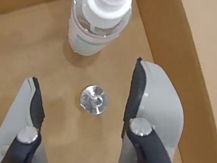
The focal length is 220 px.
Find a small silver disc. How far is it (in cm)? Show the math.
Location: (94, 98)
Edge pixels: (93, 85), (93, 115)
Apparent span = 115 - 85 = 30 px
Actual span ≈ 3.1 cm
Distance = focal length · actual span / apparent span = 220 · 3.1 / 30 = 22.7 cm
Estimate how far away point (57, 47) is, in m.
0.232
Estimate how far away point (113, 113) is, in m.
0.239
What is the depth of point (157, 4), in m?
0.211
